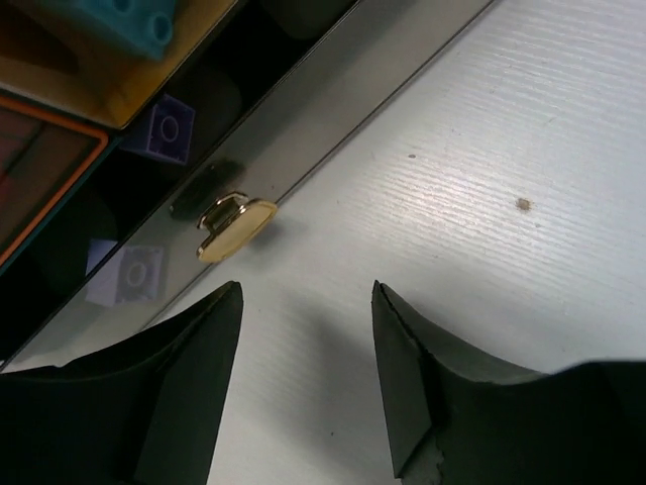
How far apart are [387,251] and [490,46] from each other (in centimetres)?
10.6

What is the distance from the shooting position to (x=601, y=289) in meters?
0.166

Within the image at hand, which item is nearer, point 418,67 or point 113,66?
point 113,66

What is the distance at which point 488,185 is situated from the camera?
0.595 ft

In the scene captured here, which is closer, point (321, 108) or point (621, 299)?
point (621, 299)

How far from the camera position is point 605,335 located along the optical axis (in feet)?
0.543

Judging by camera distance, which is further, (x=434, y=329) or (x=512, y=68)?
(x=512, y=68)

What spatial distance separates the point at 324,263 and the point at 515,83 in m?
0.123

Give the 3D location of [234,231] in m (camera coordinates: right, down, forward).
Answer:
(-0.037, -0.007, 0.167)

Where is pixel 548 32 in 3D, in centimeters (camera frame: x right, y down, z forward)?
(10.1, -9.7, 17.5)

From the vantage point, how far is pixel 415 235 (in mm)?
191

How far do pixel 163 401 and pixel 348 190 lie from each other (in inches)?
5.66

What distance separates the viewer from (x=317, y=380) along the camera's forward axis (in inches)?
8.02

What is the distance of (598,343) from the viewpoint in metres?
0.166

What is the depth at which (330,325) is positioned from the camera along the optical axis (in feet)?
0.664

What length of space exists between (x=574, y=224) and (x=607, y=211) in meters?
0.013

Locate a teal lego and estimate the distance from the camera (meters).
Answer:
(132, 20), 0.114 meters

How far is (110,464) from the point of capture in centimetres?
6.4
